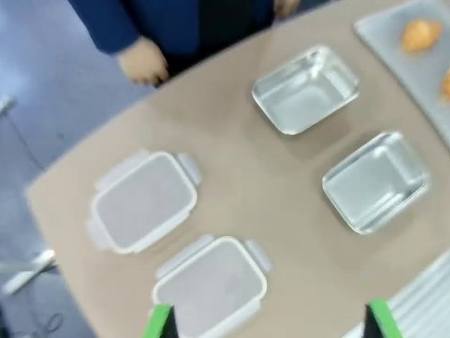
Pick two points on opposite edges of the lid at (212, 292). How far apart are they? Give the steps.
Physical size ≈ 16.1 cm
Endpoints: (183, 252), (236, 325)
Apparent size = √((236 − 183)² + (325 − 252)²) = 90 px
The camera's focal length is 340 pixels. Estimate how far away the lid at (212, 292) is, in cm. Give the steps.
Distance from the camera = focal length × physical size / apparent size = 340 × 16.1 / 90 = 60.8 cm
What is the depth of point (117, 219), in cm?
57.4
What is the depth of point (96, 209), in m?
0.572
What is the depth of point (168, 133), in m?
0.607
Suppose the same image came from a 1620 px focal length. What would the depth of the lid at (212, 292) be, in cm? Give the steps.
Distance from the camera = focal length × physical size / apparent size = 1620 × 16.1 / 90 = 289.8 cm
